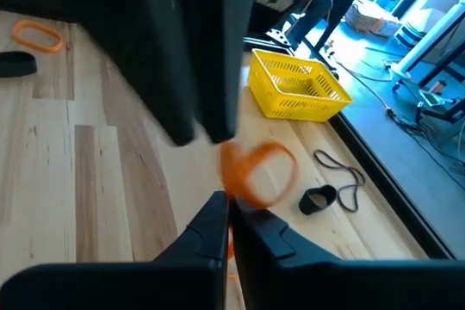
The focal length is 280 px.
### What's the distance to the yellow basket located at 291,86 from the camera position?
0.520 m

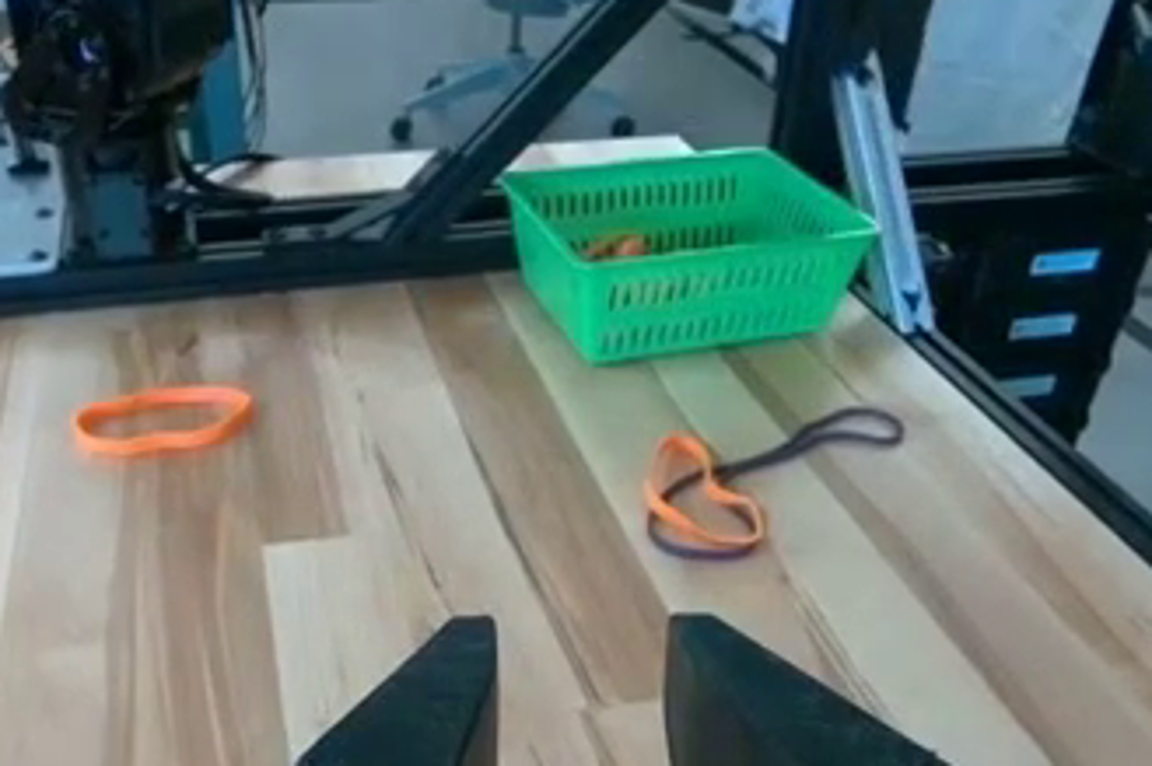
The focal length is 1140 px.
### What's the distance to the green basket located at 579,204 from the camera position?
0.579 m

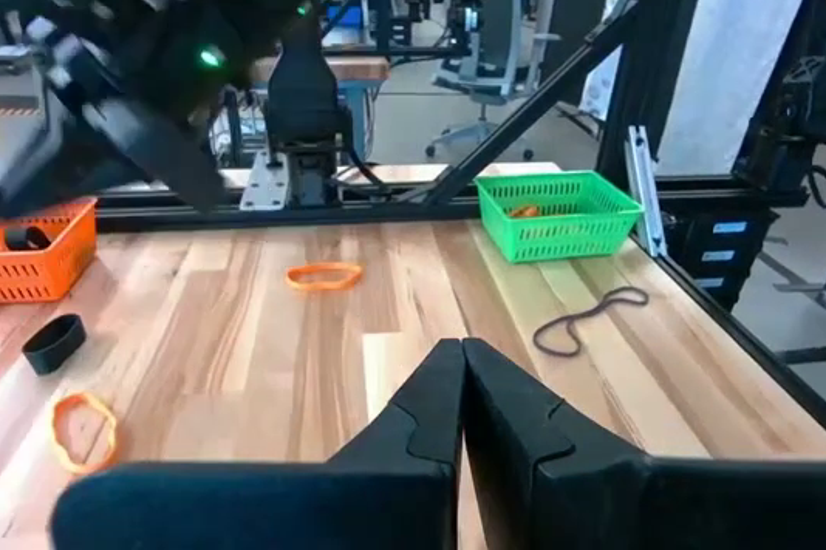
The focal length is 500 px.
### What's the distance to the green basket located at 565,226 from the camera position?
0.502 m

